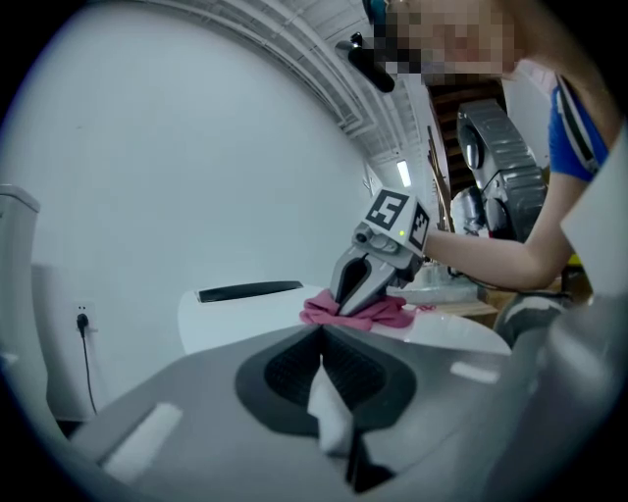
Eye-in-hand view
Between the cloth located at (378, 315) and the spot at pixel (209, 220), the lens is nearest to the cloth located at (378, 315).
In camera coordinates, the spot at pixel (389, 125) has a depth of 191 cm.
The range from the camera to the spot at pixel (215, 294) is 28 cm.
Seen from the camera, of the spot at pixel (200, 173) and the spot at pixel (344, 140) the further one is the spot at pixel (344, 140).
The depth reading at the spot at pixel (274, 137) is 83 cm.
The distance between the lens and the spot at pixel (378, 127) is 206 cm.
